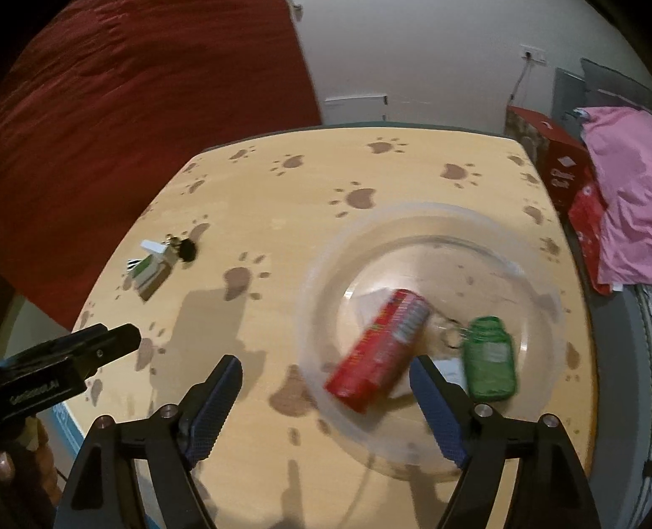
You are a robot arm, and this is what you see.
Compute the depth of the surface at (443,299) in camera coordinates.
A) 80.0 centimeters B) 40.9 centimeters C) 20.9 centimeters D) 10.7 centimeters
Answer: C
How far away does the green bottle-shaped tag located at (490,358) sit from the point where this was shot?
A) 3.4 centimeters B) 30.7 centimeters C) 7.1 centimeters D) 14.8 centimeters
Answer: D
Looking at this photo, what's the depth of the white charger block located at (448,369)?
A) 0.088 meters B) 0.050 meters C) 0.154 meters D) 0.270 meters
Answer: C
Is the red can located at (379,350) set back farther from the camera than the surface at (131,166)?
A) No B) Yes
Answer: A
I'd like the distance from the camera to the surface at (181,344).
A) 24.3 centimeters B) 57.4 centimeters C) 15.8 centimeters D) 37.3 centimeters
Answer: A
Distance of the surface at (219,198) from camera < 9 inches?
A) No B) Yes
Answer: A
